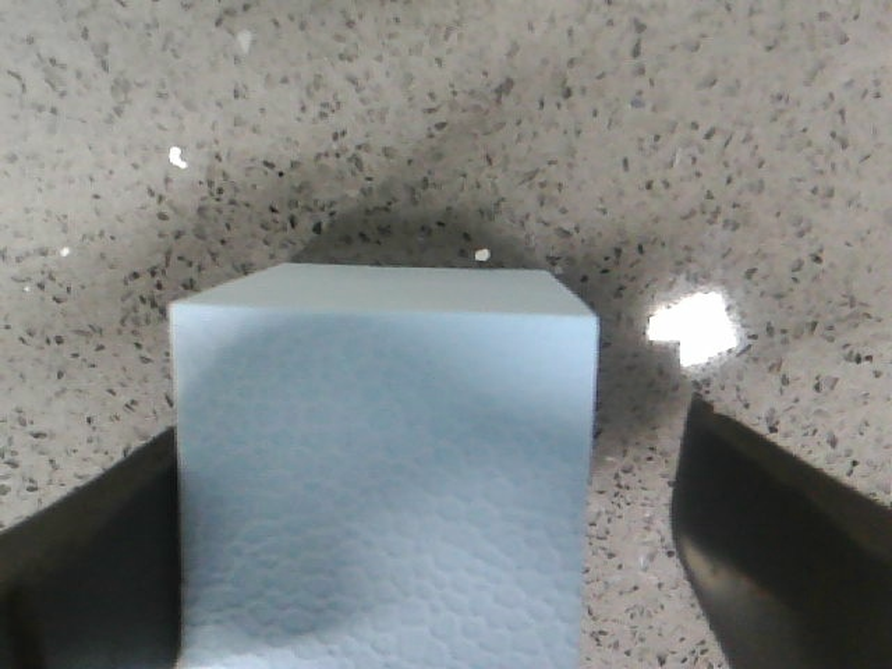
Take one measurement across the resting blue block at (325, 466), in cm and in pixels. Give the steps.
Physical size ≈ 5.8 cm
Edges: (180, 466), (588, 466)
Size in pixels = 588 − 180 = 408 px
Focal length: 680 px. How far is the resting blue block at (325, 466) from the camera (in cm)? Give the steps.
Distance = focal length × physical size / size in pixels = 680 × 5.8 / 408 = 9.7 cm
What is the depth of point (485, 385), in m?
0.095
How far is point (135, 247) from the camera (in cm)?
15.7
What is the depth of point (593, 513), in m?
0.161
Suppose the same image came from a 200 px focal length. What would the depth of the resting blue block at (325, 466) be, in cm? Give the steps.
Distance = focal length × physical size / size in pixels = 200 × 5.8 / 408 = 2.8 cm
